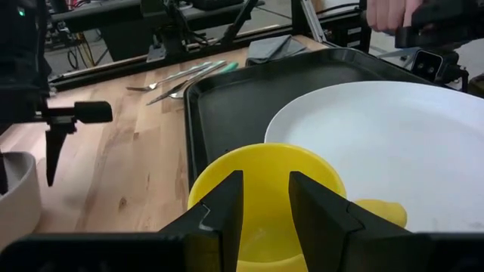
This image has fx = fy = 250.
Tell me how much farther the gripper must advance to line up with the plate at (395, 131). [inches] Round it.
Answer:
About 7 inches, forward only.
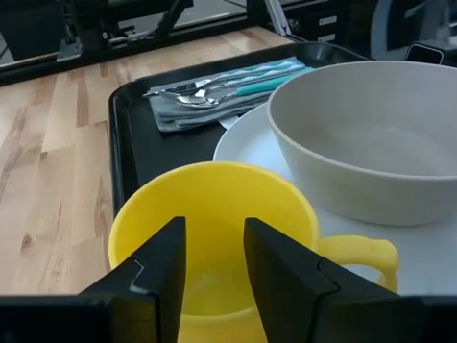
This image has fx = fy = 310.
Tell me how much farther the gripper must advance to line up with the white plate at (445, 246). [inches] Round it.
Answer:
About 3 inches, forward only.
